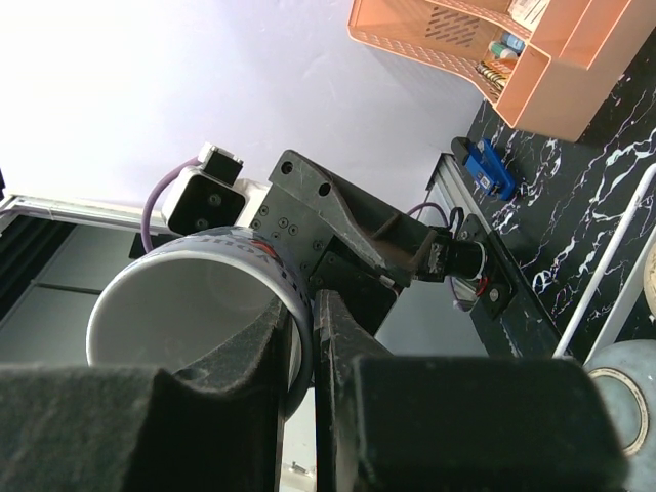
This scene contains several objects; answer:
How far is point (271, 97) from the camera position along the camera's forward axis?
780 mm

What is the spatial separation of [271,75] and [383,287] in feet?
2.096

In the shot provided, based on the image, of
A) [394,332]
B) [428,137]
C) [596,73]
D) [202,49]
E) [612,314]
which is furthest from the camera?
[394,332]

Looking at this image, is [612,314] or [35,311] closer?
[612,314]

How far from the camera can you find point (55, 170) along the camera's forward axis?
2.850ft

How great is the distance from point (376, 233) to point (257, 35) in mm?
632

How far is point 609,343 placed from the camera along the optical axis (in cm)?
29.5

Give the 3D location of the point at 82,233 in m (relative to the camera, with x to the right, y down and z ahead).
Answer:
(-2.148, -0.145, 3.486)

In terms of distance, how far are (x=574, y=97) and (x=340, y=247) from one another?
15.29 inches

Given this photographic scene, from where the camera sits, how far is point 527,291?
0.542 meters

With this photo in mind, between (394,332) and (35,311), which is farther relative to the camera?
(35,311)

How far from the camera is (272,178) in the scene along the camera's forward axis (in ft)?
0.776

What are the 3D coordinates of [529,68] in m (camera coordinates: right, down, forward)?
(0.243, -0.220, 0.483)

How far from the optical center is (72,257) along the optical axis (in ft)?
10.684

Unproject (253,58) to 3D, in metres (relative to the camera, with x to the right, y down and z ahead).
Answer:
(-0.137, -0.349, 0.733)

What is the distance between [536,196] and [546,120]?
0.382 feet

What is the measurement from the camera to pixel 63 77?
29.25 inches

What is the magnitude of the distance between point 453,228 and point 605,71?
0.358 metres

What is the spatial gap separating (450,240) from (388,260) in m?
0.495

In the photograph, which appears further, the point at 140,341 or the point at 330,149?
the point at 330,149

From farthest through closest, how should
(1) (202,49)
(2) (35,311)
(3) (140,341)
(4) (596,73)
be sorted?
1. (2) (35,311)
2. (1) (202,49)
3. (4) (596,73)
4. (3) (140,341)

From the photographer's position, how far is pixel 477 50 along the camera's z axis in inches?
27.80

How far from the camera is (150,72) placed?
0.743 metres
